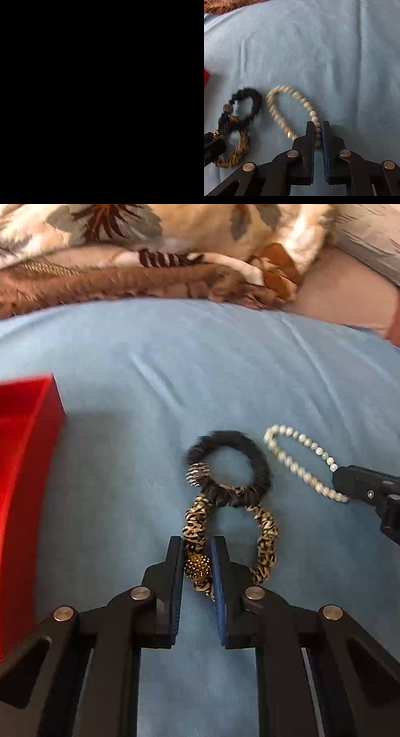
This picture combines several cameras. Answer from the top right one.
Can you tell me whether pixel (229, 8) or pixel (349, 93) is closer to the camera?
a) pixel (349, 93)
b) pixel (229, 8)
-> a) pixel (349, 93)
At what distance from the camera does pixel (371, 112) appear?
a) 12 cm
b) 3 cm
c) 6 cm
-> a) 12 cm
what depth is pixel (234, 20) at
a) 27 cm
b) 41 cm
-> a) 27 cm
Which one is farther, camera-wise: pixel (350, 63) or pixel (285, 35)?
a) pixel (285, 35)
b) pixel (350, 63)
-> a) pixel (285, 35)
